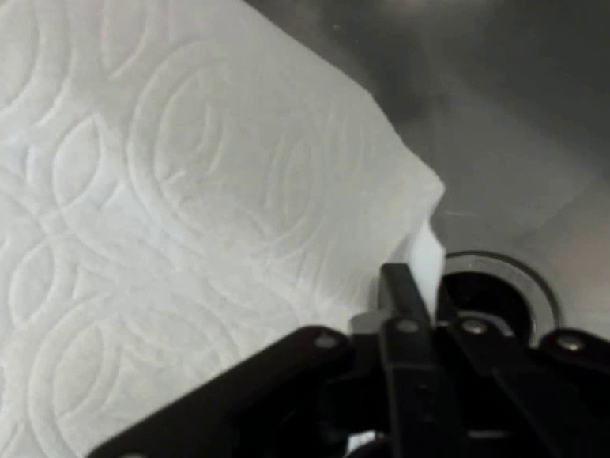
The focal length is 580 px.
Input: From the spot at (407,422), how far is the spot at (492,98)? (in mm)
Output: Looks like 263 mm.
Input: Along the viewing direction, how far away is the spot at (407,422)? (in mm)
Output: 89 mm or so.
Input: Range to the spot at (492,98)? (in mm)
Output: Maybe 316 mm.
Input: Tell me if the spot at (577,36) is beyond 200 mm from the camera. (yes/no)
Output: Yes
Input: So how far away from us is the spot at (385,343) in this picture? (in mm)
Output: About 120 mm.
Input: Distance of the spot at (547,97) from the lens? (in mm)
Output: Roughly 312 mm from the viewpoint.
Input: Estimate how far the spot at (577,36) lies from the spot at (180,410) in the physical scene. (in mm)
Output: 291 mm
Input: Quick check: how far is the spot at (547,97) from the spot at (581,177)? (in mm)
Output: It comes to 49 mm.
